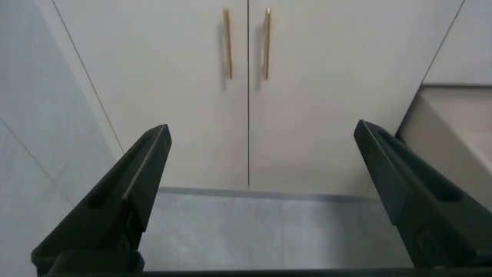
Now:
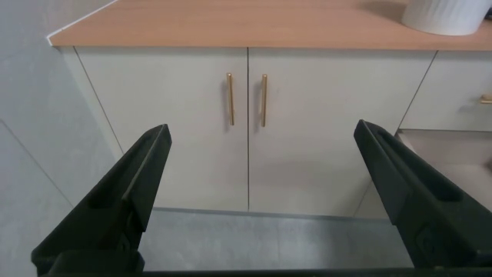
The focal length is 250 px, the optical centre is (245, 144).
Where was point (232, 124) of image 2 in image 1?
[230, 79]
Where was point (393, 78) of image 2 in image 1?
[419, 15]
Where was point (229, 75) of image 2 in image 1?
[226, 12]
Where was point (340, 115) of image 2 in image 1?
[355, 66]
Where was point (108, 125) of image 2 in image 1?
[89, 84]
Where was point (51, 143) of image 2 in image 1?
[16, 92]
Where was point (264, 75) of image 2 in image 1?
[268, 11]
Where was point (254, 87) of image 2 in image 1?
[256, 30]
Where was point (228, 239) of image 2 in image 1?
[227, 222]
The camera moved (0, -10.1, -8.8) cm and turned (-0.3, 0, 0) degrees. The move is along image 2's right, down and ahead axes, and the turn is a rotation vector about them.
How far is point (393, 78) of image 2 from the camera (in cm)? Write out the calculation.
In image 1: (419, 15)
Lens distortion: small
Corrected for the turn = (419, 15) rotated by (0.3, 0, 0) degrees = (419, 13)
Disparity in y = 13 - 78 = -65 px
Pixels from centre = 13 - 144 = -131 px
Depth = (focal length × move down - pixels from centre × move ahead) / disparity = (250 × (-10.1) - (-131) × (-8.8)) / (-65) = (-2525 - 1152.8) / (-65) = -3677.8 / (-65) = 56.6 cm
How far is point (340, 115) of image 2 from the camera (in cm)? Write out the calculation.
In image 1: (355, 66)
Lens distortion: small
Corrected for the turn = (355, 66) rotated by (0.3, 0, 0) degrees = (355, 65)
Disparity in y = 65 - 115 = -50 px
Pixels from centre = 65 - 144 = -79 px
Depth = (focal length × move down - pixels from centre × move ahead) / disparity = (250 × (-10.1) - (-79) × (-8.8)) / (-50) = (-2525 - 695.2) / (-50) = -3220.2 / (-50) = 64.4 cm
